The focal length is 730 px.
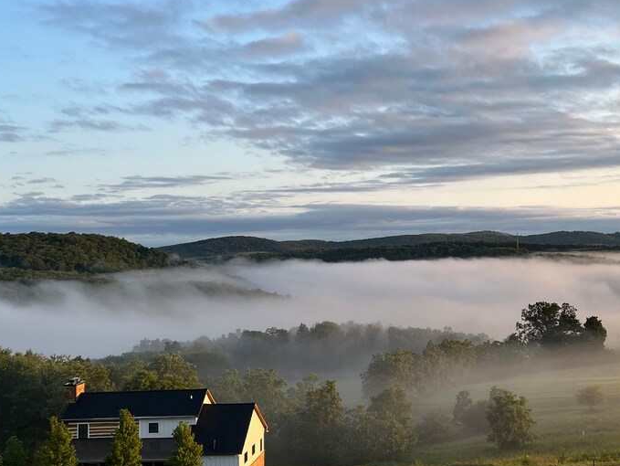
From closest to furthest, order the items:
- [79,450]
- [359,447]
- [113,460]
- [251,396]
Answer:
[113,460]
[79,450]
[359,447]
[251,396]

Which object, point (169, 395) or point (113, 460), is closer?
point (113, 460)

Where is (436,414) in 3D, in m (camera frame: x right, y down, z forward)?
(13.34, 18.91, 75.45)

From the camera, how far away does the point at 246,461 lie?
55.2 meters

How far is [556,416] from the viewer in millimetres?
73096

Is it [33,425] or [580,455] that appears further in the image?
[33,425]

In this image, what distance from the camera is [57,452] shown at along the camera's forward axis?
48246mm

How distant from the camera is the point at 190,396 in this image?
5882 cm

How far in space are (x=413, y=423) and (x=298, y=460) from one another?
12.0 m

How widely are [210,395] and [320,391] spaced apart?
17.2 meters

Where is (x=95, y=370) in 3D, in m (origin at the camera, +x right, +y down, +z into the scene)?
(-19.99, 13.00, 72.95)

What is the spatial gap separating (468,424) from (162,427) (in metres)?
34.4

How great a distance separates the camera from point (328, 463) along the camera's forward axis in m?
70.7

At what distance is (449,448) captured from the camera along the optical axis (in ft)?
220

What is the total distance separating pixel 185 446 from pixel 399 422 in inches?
1046

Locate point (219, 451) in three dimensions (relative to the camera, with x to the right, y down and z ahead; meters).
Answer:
(-6.13, 15.39, 53.24)

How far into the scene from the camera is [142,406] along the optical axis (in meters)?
58.4

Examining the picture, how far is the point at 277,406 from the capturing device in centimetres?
7978

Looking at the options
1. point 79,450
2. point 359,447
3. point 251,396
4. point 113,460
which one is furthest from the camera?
point 251,396

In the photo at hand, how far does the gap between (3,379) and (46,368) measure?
4.05m

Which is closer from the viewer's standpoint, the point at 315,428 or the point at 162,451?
the point at 162,451

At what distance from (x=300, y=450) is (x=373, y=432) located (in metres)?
9.03

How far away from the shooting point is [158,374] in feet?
260
